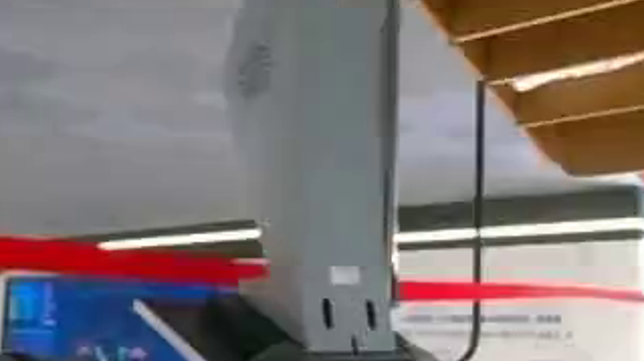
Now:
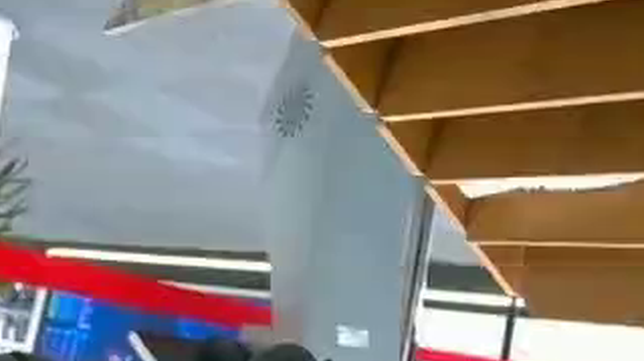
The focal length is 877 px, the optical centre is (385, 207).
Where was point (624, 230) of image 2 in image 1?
[637, 97]
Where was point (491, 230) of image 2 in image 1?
[535, 114]
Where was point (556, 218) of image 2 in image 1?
[584, 98]
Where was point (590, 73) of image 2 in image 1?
out of view
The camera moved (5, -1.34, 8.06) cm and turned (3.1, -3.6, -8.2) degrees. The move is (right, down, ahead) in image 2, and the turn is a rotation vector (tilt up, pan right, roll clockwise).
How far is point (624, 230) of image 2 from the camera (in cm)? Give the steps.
Match in image 1: (637, 97)
Lens distortion: small
Corrected for the turn = (637, 97) rotated by (-3.1, 3.6, 8.2) degrees = (706, 185)
Parallax in x = 706 - 624 = 82 px
Pixels from centre = 706 - 385 = 321 px
Depth = (focal length * move right - pixels from centre * move ahead) / parallax = (877 * 5 - 321 * 8.06) / 82 = (4385 - 2587.26) / 82 = 1797.74 / 82 = 21.9 cm
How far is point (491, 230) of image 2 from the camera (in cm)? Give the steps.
Match in image 1: (535, 114)
Lens distortion: small
Corrected for the turn = (535, 114) rotated by (-3.1, 3.6, 8.2) degrees = (600, 187)
Parallax in x = 600 - 491 = 109 px
Pixels from centre = 600 - 385 = 215 px
Depth = (focal length * move right - pixels from centre * move ahead) / parallax = (877 * 5 - 215 * 8.06) / 109 = (4385 - 1732.9) / 109 = 2652.1 / 109 = 24.3 cm
